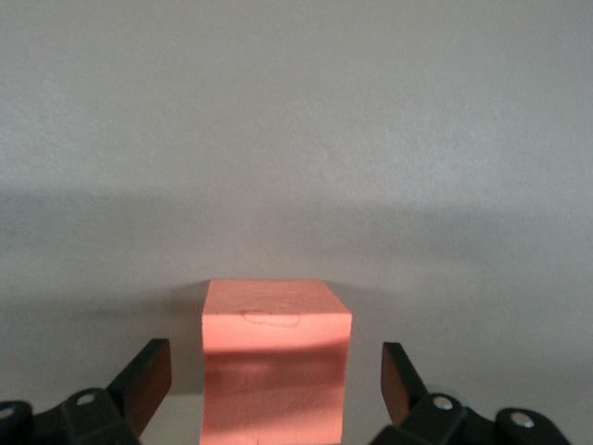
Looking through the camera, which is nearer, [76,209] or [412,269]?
[76,209]

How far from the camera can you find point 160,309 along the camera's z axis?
0.19 m

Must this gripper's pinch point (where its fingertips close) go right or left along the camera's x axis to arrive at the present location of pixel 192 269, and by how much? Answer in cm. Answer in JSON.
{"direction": "left", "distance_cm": 4.7}

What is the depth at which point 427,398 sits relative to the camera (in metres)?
0.11

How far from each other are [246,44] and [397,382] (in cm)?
17.3

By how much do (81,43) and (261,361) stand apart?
0.17 metres

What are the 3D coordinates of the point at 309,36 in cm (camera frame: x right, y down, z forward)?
(0.6, -10.1, 19.0)

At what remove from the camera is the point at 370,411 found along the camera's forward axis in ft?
0.72

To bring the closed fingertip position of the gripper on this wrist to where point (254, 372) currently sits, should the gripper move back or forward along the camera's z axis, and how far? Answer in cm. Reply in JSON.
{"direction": "back", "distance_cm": 2.0}

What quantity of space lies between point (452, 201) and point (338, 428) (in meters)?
0.14

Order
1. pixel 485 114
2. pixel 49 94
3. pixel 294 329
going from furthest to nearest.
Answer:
1. pixel 485 114
2. pixel 49 94
3. pixel 294 329

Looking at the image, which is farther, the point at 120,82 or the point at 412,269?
the point at 412,269

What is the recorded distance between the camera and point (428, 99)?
204 millimetres

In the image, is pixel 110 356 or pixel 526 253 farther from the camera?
pixel 526 253

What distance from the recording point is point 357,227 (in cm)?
20.5

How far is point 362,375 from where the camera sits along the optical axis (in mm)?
215

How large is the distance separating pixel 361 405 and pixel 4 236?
0.705 feet

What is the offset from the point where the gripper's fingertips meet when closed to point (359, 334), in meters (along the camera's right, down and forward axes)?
(0.046, 0.001, 0.048)

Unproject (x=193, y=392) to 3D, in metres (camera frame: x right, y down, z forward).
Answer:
(-0.059, 0.093, 0.199)

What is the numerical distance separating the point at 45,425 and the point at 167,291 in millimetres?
95

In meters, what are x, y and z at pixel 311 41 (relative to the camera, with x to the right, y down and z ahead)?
(0.007, -0.099, 0.190)

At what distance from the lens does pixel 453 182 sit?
21.2 cm

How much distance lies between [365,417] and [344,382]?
0.283ft

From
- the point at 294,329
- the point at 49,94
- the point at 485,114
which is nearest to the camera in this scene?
the point at 294,329

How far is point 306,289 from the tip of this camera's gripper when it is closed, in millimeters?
38

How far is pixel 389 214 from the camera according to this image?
20.7 cm

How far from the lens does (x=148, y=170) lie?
0.18m
